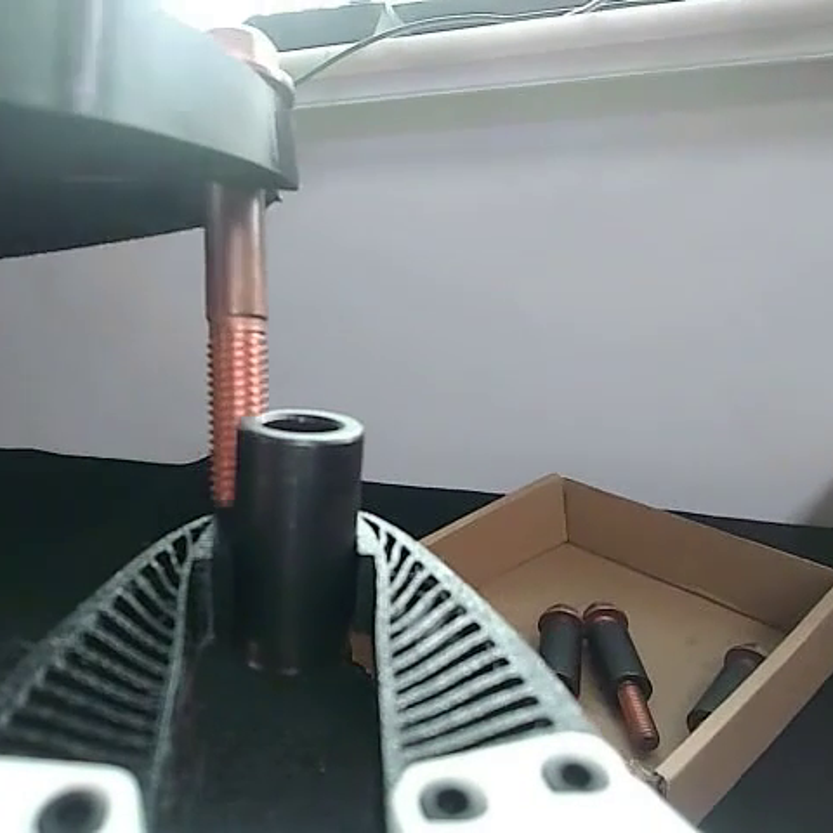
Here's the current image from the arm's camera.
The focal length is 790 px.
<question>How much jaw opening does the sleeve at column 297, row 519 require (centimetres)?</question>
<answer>2.2</answer>
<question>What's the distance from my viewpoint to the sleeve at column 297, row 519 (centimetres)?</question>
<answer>12.0</answer>
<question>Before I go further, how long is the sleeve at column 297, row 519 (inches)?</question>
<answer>1.7</answer>
